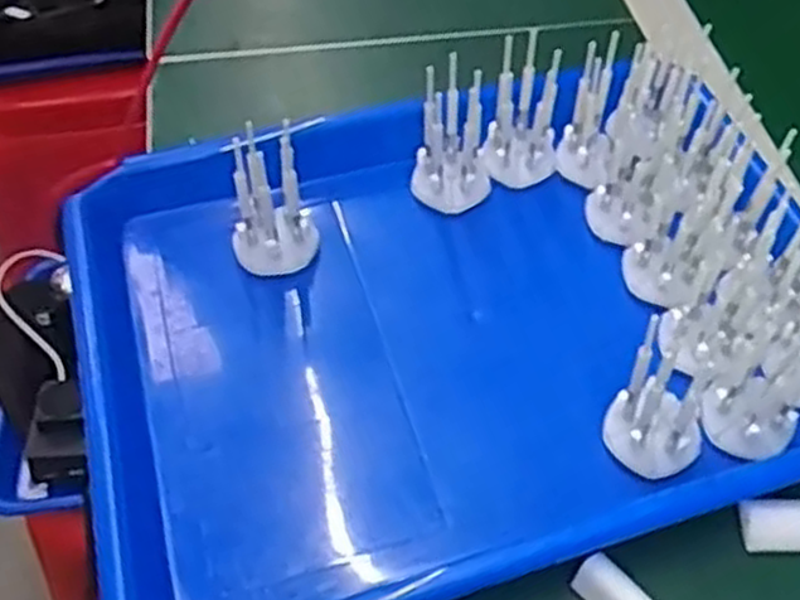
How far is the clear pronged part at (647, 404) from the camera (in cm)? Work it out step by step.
Endpoints: (654, 315), (654, 480)
Physical span ≈ 6.6 cm
Span in pixels = 480 − 315 = 165 px
Focal length ≈ 930 px
Depth = focal length × physical span / span in pixels = 930 × 6.6 / 165 = 37.2 cm
